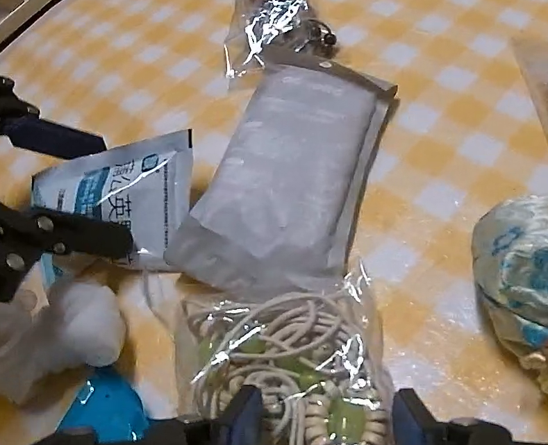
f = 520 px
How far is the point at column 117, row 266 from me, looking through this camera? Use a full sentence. From the lens, the point at column 117, row 266 is about 249 mm away.
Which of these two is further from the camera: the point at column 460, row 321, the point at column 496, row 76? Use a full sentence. Of the pair the point at column 460, row 321 and the point at column 496, row 76, the one farther out is the point at column 496, row 76.
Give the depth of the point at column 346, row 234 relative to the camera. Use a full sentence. From where the picture was taken, the point at column 346, row 234 is about 222 mm away.
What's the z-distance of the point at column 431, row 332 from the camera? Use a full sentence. In this image, the depth of the point at column 431, row 332 is roughly 194 mm.
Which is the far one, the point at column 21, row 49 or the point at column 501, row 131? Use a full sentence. Between the point at column 21, row 49 and the point at column 501, row 131, the one lying at greater depth is the point at column 21, row 49.
